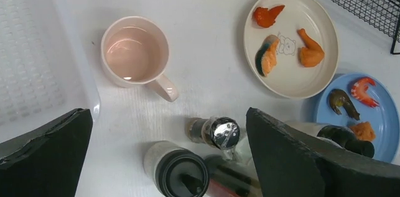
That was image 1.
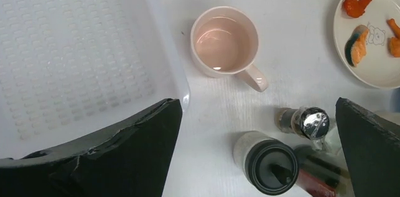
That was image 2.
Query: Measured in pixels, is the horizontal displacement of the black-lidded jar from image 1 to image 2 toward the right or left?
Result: Right
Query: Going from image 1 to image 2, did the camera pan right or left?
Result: Left
